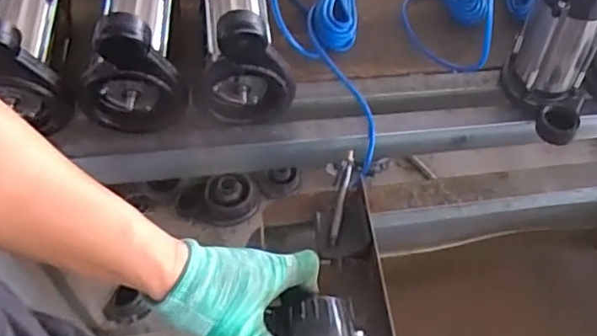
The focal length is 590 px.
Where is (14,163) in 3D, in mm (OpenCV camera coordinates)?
(-189, -5, 445)

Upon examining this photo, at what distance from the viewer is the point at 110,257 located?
47.7 centimetres

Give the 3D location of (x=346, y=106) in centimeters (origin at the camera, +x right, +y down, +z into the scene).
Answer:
(6.8, -8.5, 80.1)

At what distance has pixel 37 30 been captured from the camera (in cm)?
81.3

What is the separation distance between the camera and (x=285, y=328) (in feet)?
1.795

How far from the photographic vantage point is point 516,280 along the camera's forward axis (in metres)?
0.812

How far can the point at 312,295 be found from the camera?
0.555 m

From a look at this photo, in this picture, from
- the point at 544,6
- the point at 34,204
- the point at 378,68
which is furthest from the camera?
the point at 378,68

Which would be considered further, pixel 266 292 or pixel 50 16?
pixel 50 16

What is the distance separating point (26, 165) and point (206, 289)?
0.158m

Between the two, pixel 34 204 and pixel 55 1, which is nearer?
pixel 34 204

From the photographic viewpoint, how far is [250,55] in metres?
0.685

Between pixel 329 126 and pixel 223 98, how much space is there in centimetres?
14.1

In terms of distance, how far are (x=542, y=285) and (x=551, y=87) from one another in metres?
0.283

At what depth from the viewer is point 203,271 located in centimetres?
49.9

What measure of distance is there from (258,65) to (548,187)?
0.395 metres

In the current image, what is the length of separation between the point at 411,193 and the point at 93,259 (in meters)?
0.374

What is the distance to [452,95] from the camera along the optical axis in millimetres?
811

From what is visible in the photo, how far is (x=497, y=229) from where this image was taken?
2.543 ft

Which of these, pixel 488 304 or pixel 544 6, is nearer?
pixel 544 6

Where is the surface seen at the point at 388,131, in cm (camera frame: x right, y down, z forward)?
(12.1, -4.8, 77.3)

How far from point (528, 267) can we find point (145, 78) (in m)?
0.568

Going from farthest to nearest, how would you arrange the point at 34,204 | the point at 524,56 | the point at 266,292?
the point at 524,56, the point at 266,292, the point at 34,204
